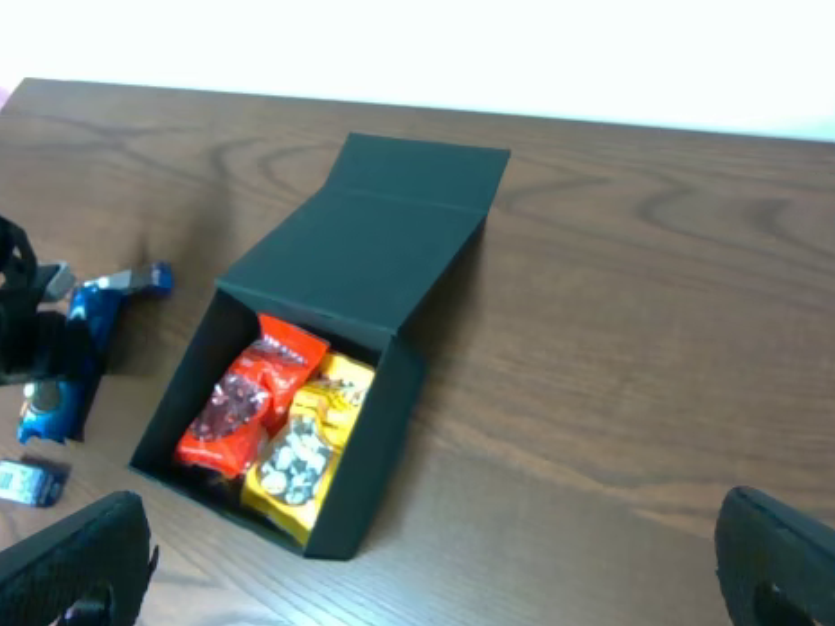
Along the viewing direction, how far away is the small packet at <240, 420>? Answer: That's 50.2 cm.
how long the small packet at <240, 420> is? Answer: That's around 14.1 cm.
